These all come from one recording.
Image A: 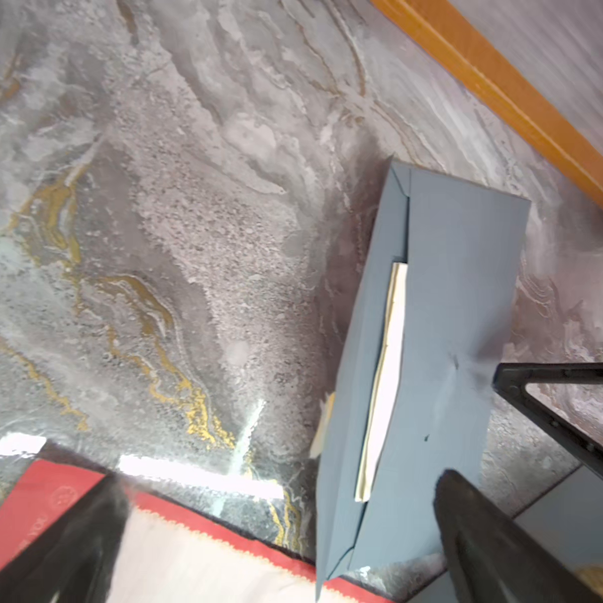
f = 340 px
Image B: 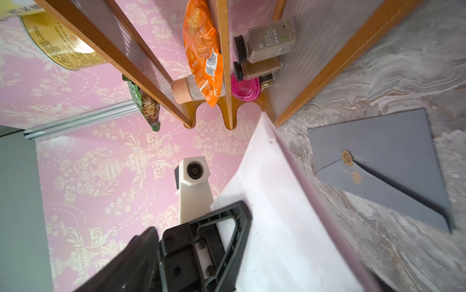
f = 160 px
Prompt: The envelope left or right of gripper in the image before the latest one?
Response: right

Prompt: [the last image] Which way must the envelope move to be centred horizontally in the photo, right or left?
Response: left

